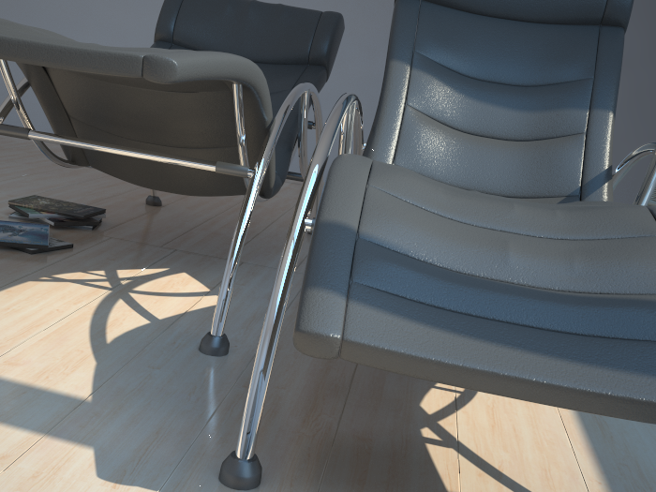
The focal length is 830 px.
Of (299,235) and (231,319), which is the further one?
(231,319)

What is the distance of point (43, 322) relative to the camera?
2.04m

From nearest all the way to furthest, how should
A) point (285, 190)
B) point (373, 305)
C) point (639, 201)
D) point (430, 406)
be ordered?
point (373, 305), point (430, 406), point (639, 201), point (285, 190)

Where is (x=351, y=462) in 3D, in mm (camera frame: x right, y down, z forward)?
(45, 410, 1577)

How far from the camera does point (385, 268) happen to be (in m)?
1.33

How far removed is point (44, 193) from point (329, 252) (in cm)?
264

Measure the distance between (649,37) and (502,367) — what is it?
13.8 feet

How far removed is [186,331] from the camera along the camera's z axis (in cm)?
215

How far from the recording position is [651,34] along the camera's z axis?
4.83 metres

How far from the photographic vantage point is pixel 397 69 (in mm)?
2474

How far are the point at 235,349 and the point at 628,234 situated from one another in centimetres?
100

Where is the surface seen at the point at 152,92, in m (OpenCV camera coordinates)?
(-0.47, -0.41, 2.19)

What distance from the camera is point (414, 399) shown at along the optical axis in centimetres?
195

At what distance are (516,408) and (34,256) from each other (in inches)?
61.4

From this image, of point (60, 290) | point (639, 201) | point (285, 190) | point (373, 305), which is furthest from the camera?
point (285, 190)

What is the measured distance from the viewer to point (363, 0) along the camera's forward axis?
16.4ft

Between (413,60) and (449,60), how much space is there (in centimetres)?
11

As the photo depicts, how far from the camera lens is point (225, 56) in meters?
1.84

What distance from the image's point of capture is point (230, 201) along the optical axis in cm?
420

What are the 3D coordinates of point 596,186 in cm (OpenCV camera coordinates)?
(73, -16, 230)

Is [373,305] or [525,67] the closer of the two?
[373,305]

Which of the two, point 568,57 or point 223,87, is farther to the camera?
point 568,57

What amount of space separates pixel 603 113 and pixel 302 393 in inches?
48.0
